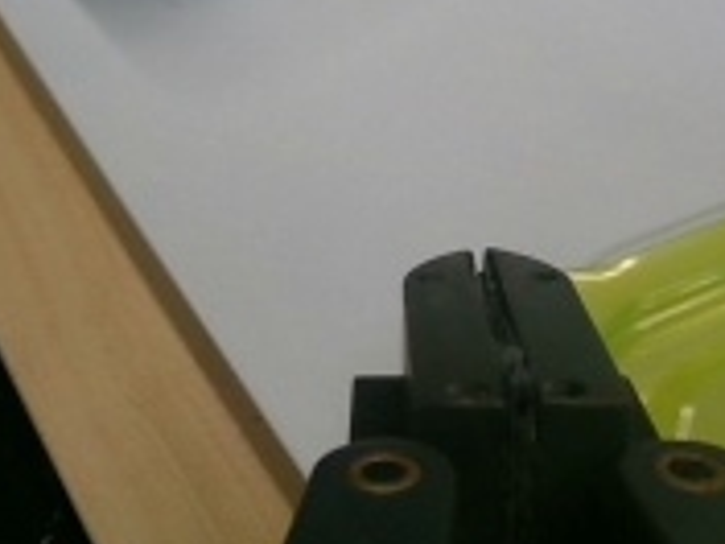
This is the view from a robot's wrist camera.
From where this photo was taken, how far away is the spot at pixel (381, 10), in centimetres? 25.7 cm
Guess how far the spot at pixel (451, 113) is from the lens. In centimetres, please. 23.4 cm
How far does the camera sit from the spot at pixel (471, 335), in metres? 0.091 m
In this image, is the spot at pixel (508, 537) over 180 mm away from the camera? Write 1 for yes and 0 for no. 0
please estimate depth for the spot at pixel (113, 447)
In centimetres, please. 21.7 cm
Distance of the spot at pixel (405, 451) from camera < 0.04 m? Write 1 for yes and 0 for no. 0
